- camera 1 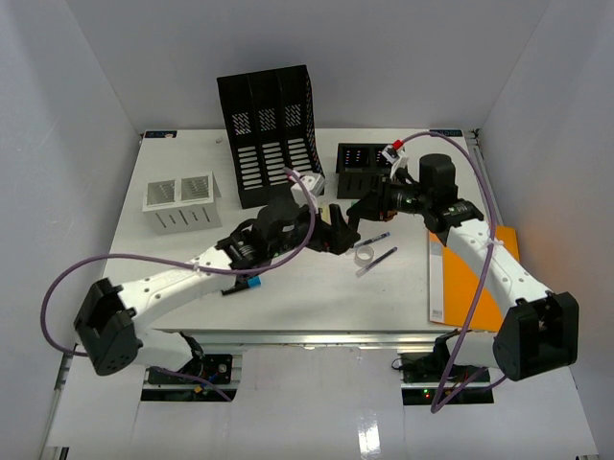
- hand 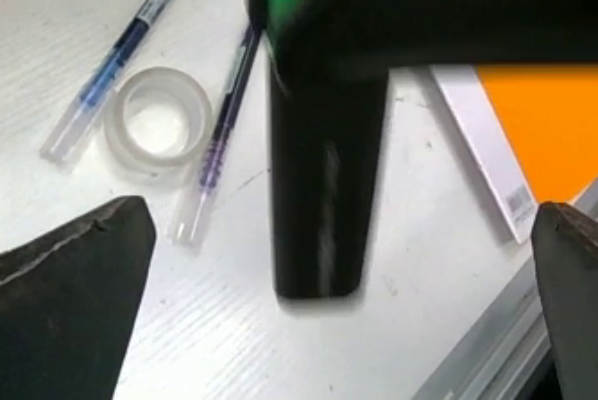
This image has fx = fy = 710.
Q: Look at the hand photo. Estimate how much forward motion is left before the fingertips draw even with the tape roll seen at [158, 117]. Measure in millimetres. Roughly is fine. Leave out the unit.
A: 154
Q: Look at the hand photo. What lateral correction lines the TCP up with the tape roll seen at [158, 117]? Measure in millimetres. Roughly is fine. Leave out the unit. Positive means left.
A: +102
